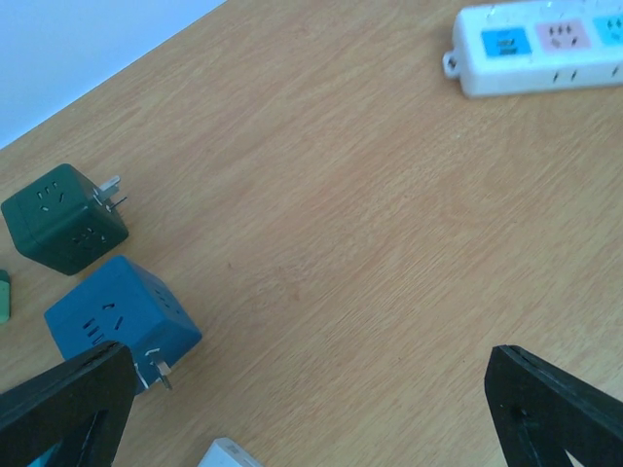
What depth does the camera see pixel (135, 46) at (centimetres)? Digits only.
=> 41.1
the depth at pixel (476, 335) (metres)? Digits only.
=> 0.242
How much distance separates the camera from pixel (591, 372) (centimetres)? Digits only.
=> 22.4
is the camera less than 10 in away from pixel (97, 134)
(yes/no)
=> No
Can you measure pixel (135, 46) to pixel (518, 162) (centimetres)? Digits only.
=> 39.8
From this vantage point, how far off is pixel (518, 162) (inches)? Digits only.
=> 11.4
